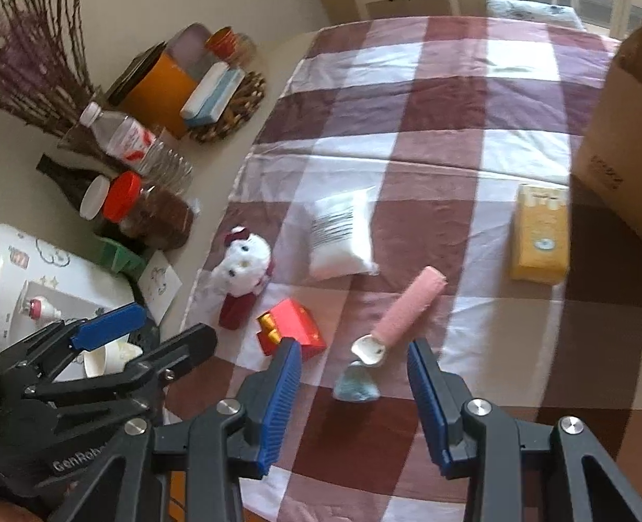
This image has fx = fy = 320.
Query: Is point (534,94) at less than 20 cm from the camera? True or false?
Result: false
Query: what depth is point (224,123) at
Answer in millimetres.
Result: 500 mm
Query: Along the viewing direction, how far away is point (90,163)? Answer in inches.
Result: 17.4 in
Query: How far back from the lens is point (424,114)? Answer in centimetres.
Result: 36.4 cm
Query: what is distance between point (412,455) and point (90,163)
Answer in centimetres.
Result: 63.5 cm
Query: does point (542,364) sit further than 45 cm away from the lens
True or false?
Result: false
